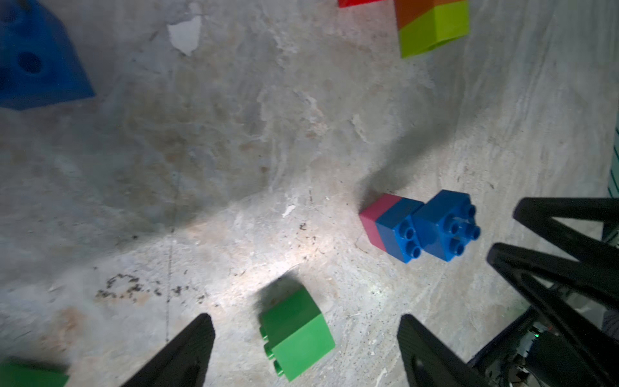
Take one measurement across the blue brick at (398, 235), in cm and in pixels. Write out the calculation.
Physical size ≈ 4.1 cm
Edges: (397, 258), (400, 200)
Apparent size = √((400 - 397)² + (258 - 200)²) = 58 px
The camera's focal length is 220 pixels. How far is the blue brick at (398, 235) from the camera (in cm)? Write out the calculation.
Distance from the camera = focal length × physical size / apparent size = 220 × 4.1 / 58 = 15.6 cm
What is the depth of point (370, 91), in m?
0.165
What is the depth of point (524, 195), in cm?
27.2
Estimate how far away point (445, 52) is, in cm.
18.5
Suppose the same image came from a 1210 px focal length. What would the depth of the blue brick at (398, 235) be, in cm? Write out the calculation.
Distance from the camera = focal length × physical size / apparent size = 1210 × 4.1 / 58 = 85.5 cm
